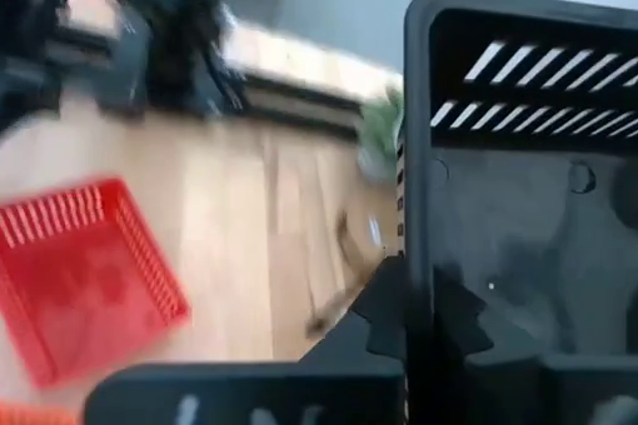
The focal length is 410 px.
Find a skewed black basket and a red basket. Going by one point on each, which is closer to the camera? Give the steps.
Skewed black basket: at (583, 149), depth ~ 16.7 cm
Red basket: at (80, 278), depth ~ 36.8 cm
Compare the depths: 16.7 < 36.8
Answer: skewed black basket
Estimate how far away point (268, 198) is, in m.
0.510
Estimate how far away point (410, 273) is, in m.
0.082
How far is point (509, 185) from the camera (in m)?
0.158
